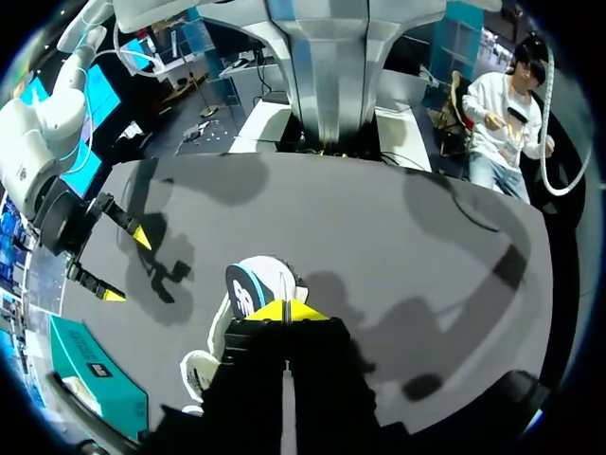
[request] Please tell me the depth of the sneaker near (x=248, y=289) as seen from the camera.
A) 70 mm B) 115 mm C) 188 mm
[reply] C
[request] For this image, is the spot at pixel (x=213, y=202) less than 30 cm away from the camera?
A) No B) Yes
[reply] A
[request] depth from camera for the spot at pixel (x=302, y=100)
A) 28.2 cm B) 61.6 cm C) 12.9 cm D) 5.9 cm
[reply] B
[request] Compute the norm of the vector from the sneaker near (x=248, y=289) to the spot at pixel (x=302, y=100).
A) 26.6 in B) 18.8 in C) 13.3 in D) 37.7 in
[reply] A
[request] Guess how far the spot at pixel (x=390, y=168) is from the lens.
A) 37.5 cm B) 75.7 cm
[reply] A
